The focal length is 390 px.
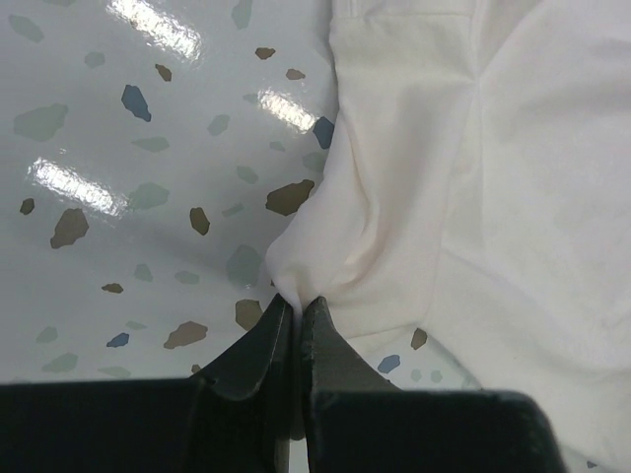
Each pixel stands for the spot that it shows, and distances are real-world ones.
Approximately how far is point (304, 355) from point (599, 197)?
247 mm

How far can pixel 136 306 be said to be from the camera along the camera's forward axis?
0.613ft

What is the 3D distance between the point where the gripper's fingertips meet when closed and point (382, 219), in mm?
59

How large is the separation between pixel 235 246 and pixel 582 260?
0.746ft

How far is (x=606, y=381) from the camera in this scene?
29.5 centimetres

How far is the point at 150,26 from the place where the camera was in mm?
158

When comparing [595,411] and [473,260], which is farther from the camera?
[595,411]

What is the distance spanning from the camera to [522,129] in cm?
21.3

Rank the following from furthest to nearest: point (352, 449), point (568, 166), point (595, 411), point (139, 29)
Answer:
point (595, 411), point (568, 166), point (139, 29), point (352, 449)

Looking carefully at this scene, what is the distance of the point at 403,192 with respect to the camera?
0.181m

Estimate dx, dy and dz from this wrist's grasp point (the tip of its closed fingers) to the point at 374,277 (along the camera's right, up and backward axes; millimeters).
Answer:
(32, 7, -26)

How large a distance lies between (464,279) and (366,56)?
0.133m

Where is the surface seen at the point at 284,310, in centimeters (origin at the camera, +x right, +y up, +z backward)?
(-1.2, -2.2, -12.1)

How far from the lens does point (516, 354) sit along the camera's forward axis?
0.256 meters

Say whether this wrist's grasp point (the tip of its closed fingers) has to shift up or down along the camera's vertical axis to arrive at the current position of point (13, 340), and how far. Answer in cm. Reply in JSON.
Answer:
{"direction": "down", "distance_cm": 2.2}

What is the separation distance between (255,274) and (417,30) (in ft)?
0.463

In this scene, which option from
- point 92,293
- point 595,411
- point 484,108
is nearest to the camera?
point 92,293

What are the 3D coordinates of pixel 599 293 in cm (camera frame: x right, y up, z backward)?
(19.8, -3.8, -27.0)

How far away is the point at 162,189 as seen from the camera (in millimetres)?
176

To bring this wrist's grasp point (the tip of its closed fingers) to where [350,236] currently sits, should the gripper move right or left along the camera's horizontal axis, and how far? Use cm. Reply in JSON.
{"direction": "right", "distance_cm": 2.1}

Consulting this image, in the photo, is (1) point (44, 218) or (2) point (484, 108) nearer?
(1) point (44, 218)

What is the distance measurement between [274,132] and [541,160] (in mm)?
156

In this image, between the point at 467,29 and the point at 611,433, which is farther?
the point at 611,433

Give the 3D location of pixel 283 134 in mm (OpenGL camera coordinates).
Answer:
(-19, 51, -186)

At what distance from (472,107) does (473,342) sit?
0.465 feet

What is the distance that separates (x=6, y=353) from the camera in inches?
6.88

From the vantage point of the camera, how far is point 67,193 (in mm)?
165
